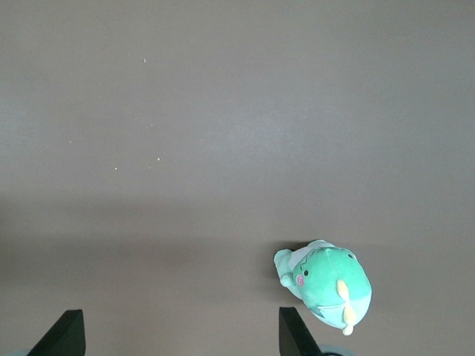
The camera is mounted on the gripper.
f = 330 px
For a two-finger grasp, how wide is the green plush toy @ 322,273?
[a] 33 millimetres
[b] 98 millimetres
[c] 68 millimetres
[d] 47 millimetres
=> [b]
